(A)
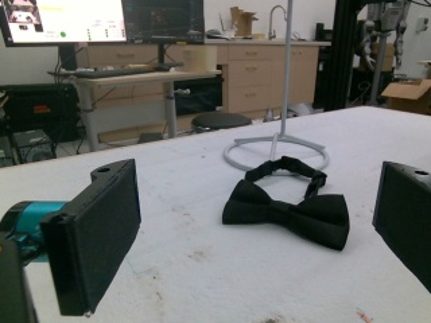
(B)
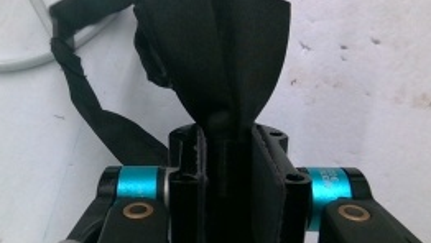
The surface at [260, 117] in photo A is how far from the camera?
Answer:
3.28 m
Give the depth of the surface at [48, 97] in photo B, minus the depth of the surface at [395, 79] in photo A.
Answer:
-3.15 m
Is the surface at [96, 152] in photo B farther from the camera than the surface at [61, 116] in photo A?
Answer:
Nope
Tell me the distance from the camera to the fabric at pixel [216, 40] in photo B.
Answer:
0.08 m
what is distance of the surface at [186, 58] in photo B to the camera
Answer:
0.08 m
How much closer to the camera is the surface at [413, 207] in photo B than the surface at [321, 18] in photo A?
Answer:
3.30 m
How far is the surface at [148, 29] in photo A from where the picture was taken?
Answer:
1.80 m
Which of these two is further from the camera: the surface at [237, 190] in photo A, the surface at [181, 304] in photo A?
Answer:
The surface at [237, 190] in photo A
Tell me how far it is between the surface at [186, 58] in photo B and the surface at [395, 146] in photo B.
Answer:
0.11 m
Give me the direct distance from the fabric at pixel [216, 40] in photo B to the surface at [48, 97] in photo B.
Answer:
0.12 m
